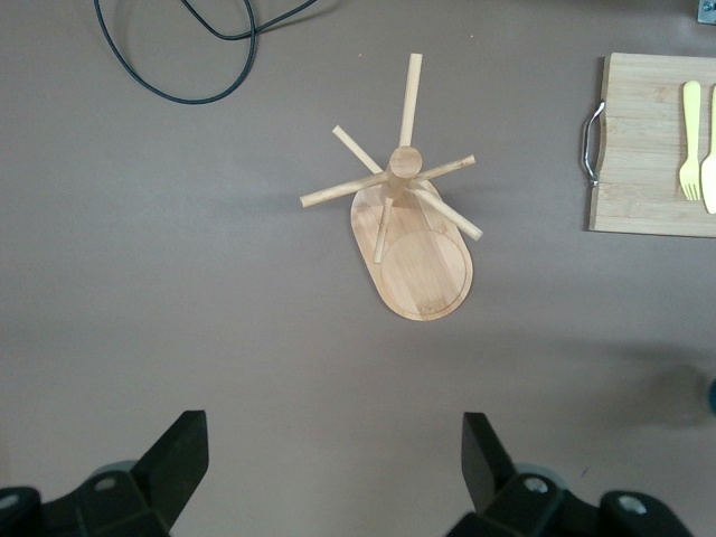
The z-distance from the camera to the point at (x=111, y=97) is 59.8 cm.
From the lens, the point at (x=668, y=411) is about 63.5 cm away.
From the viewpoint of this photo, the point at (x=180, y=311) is 62.2 cm away.
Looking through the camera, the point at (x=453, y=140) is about 60.3 cm away.
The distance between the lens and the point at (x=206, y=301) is 62.1 cm.
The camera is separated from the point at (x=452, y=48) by 59.3 cm.
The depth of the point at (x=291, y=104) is 59.9 cm.
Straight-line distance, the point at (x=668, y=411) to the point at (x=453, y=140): 50.8 cm.
